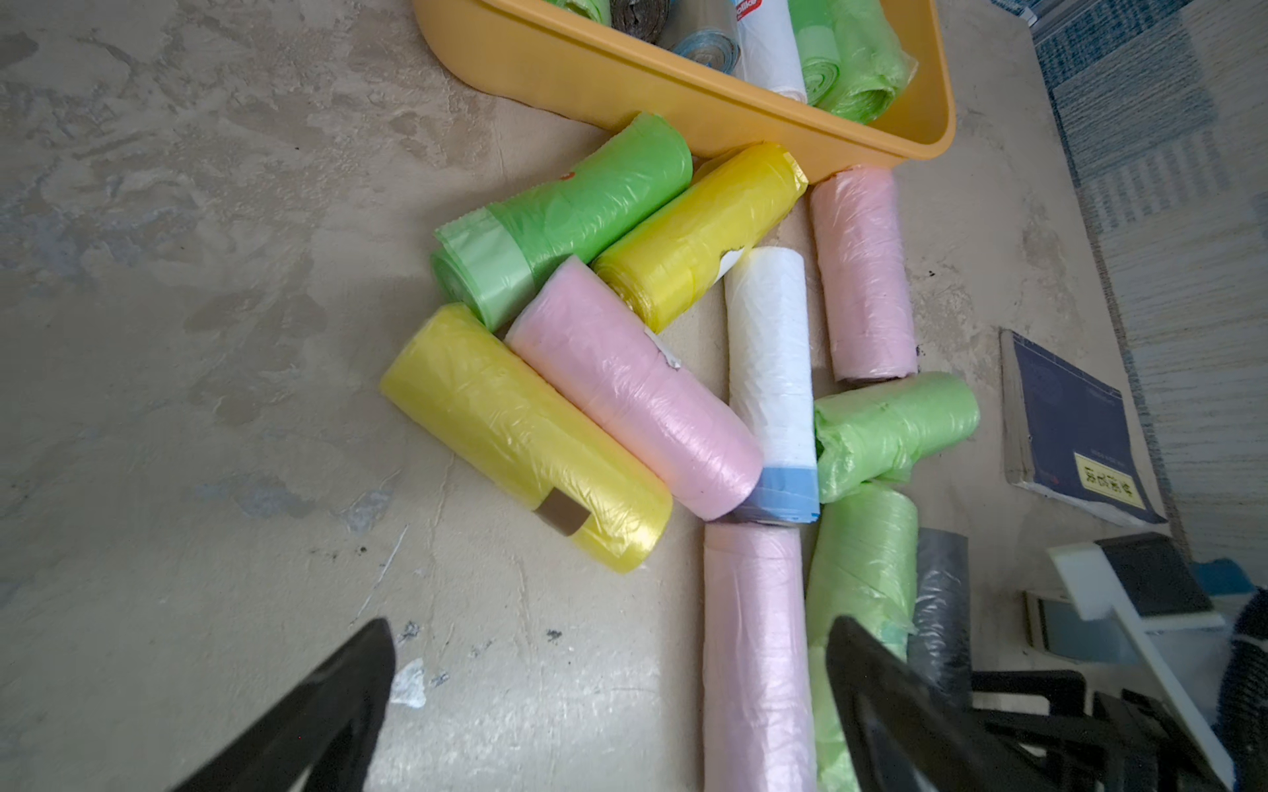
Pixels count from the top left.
Input: I'm wondering how far the yellow roll at x=521, y=439 is from the orange-yellow storage box at x=686, y=103.
Output: about 18.1 cm
Input: Let me know the length of the yellow roll at x=521, y=439.
Output: about 12.5 cm
Input: 8 cm: is the yellow roll at x=521, y=439 wider than that? (yes/no)
Output: no
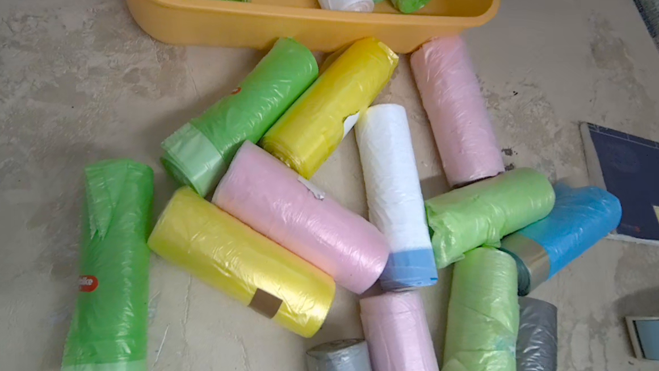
Input: I'm wondering how far the yellow roll at x=242, y=262 is from the green roll at x=112, y=276.
Output: about 7.7 cm
